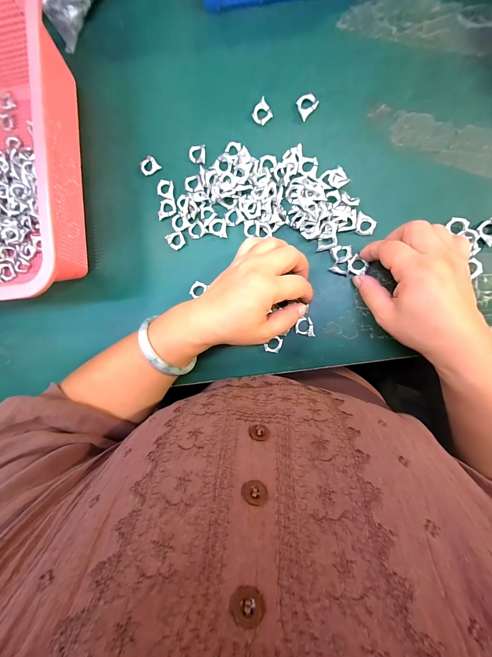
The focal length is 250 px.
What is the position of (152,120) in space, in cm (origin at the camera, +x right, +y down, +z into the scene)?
(-11.1, -24.5, 29.1)

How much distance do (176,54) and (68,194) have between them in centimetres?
20.7

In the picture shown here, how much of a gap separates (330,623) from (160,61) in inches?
19.52

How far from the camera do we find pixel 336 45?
0.255 m

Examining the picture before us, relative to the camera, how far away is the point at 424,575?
0.385 feet

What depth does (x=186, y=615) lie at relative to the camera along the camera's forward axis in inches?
4.35

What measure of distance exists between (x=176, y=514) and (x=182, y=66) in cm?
43.1

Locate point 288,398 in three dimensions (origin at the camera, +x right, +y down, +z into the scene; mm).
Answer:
(36, 59, 206)

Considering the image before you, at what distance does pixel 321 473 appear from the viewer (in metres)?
0.153

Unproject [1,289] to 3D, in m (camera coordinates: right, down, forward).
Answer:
(-0.210, -0.033, 0.211)

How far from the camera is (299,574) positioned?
4.76 inches

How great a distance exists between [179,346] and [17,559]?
6.10 inches

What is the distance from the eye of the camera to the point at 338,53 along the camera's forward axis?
0.254 m

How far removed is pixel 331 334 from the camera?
269 millimetres

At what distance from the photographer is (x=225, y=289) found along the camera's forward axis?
0.731 feet

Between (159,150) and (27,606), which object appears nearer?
(27,606)

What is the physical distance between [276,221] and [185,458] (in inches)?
9.26

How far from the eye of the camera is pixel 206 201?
11.13 inches

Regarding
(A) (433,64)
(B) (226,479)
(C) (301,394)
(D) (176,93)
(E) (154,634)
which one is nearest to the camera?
(E) (154,634)

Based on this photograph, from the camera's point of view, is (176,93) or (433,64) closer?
(433,64)

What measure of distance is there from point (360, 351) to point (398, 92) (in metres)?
0.263

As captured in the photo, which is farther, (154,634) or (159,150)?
(159,150)

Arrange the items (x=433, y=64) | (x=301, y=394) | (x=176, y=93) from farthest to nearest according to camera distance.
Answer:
(x=176, y=93) > (x=433, y=64) > (x=301, y=394)
